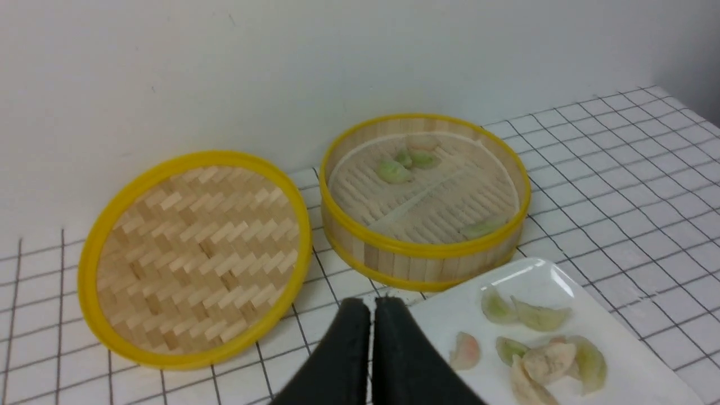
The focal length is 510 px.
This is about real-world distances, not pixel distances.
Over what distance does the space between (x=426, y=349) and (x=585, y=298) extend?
0.518 m

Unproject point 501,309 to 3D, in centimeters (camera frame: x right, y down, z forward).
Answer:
(14.8, 10.7, 54.1)

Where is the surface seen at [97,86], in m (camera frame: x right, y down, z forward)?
(-0.285, -0.132, 0.549)

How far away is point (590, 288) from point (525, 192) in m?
0.131

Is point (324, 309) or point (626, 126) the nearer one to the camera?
point (324, 309)

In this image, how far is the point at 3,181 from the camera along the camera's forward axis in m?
0.577

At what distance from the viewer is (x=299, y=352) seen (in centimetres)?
51.9

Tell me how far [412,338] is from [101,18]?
1.756 feet

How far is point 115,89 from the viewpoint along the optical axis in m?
0.559

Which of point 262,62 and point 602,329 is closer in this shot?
point 602,329

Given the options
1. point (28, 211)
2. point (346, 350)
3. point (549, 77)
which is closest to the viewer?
point (346, 350)

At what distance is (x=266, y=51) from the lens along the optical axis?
599 mm

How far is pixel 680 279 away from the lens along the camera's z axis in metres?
0.596

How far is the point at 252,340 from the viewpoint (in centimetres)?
50.0

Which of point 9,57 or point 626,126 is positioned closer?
point 9,57

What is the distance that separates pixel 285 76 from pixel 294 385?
0.591 meters

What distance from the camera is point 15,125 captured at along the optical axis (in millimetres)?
542

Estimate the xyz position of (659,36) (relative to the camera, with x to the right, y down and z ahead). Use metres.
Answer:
(0.497, -0.288, 0.852)

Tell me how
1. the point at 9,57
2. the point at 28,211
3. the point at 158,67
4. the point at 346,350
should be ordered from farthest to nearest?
the point at 28,211, the point at 158,67, the point at 9,57, the point at 346,350

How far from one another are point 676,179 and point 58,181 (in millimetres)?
823

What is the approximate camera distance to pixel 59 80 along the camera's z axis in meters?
0.529

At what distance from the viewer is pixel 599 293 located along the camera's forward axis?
1.899ft

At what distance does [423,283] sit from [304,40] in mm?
319
